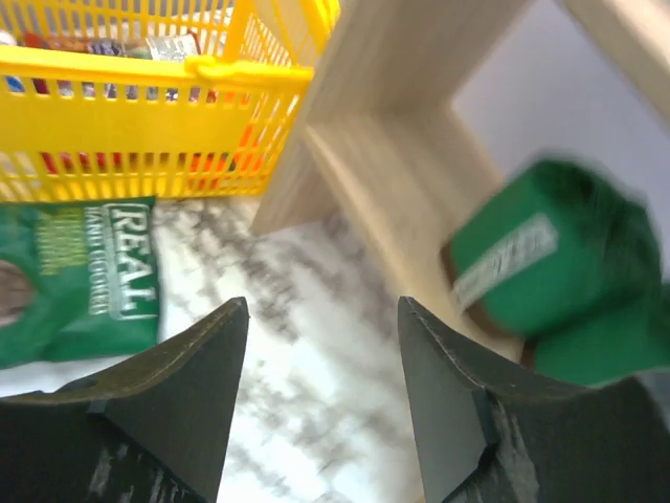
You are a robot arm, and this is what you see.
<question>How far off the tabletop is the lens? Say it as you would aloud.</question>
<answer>four hundred seventy-two millimetres</answer>
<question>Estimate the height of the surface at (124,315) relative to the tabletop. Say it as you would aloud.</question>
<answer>forty-four millimetres</answer>
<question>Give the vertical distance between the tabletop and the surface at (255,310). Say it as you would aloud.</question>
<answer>zero millimetres</answer>
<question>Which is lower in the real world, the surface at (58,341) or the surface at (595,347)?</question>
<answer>the surface at (58,341)</answer>
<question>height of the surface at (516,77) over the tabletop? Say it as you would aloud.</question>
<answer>two hundred forty-four millimetres</answer>
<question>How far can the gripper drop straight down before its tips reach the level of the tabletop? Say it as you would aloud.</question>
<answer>three hundred forty millimetres</answer>
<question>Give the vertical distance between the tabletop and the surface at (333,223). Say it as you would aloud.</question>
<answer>zero millimetres</answer>
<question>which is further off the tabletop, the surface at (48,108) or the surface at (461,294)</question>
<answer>the surface at (461,294)</answer>
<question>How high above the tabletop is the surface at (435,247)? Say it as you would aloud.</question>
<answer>two hundred fourteen millimetres</answer>
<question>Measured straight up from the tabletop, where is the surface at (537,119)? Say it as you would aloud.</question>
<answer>two hundred twenty-eight millimetres</answer>
